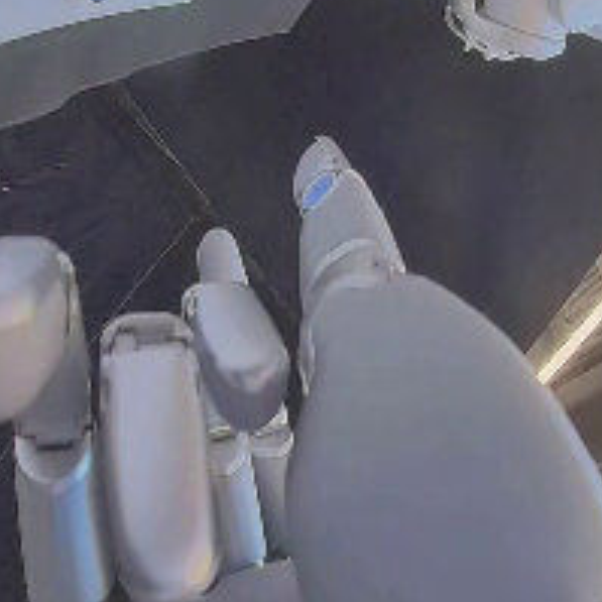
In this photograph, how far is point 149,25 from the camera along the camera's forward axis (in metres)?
0.35

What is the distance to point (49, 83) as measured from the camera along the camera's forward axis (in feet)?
0.92

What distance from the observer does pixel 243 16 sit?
545 mm

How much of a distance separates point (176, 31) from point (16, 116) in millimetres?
211

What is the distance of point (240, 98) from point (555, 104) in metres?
0.81

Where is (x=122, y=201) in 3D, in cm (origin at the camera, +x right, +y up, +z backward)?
(-39.9, 17.8, -85.7)

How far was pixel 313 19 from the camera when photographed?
840mm

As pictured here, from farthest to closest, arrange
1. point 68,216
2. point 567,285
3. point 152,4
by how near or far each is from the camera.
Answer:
point 567,285, point 68,216, point 152,4

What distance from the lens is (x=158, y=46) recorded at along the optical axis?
0.40 m

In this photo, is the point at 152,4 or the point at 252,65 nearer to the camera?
the point at 152,4

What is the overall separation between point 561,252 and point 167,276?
109.4cm

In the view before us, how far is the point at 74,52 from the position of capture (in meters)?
0.28

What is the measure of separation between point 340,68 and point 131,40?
24.89 inches

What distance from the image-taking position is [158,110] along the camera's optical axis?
90.0 cm

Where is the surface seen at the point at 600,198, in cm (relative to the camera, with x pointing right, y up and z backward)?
(88.3, 25.3, -99.2)

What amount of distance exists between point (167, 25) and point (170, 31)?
1.6 cm

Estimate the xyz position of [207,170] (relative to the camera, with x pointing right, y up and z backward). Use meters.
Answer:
(-0.228, 0.251, -0.956)

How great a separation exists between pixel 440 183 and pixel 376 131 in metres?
0.20

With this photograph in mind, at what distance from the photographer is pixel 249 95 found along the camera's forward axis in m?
0.90

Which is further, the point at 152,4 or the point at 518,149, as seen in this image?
the point at 518,149

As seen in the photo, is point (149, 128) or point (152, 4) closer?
point (152, 4)

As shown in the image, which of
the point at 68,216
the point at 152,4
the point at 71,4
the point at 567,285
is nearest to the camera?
the point at 71,4

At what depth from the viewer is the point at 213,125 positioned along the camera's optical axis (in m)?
0.92
